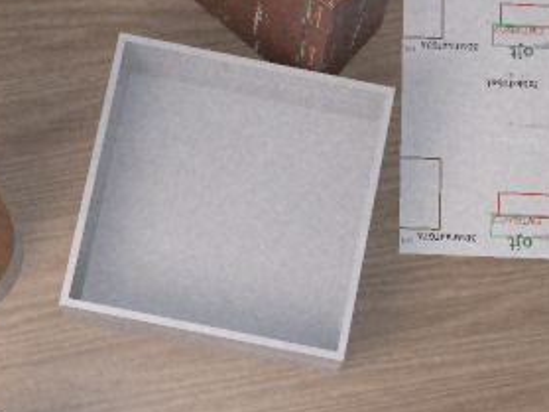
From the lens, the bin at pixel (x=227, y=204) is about 935 millimeters away.
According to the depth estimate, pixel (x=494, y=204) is 944 millimeters from the camera.
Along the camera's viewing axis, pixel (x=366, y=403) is 913 millimeters out.
